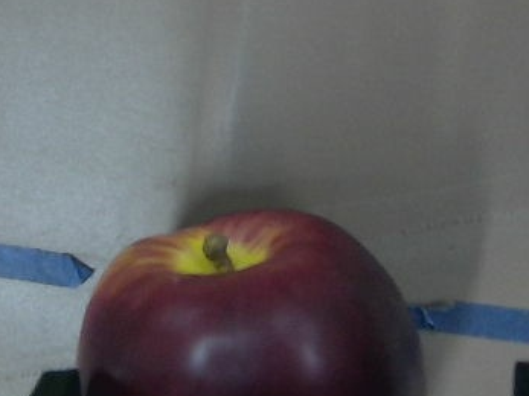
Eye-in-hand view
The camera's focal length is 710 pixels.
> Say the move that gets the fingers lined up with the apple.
To point right at the apple, I need to shift 1.0 centimetres to the left and 1.8 centimetres up.
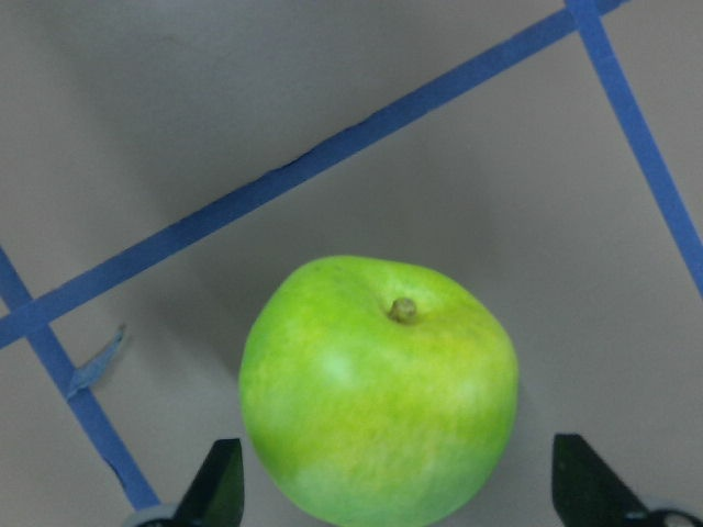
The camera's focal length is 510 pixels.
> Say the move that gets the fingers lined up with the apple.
To point right at the apple, I need to shift 0.5 centimetres to the left and 2.9 centimetres up.
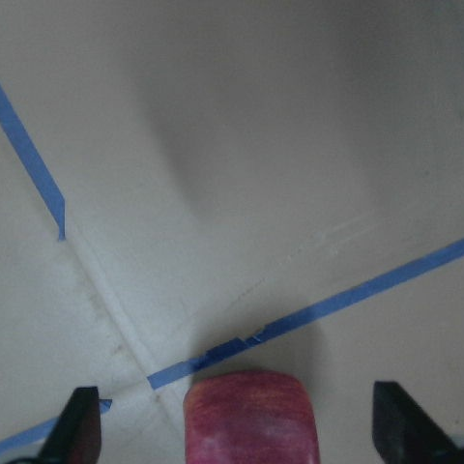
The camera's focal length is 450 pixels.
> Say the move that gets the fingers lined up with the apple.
To point right at the apple, I need to shift 1.0 centimetres to the right and 3.6 centimetres down.
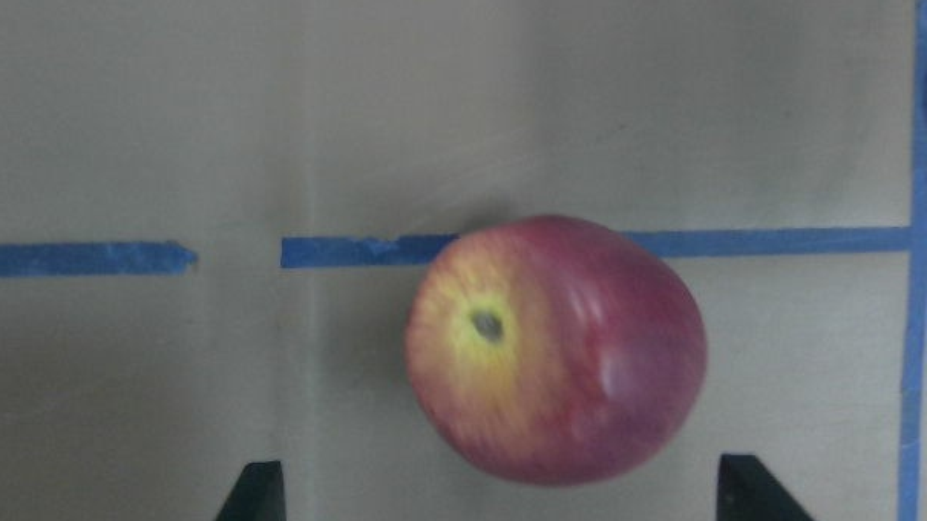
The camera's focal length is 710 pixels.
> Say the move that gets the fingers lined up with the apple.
To point right at the apple, I need to shift 1.8 centimetres to the right and 2.3 centimetres up.
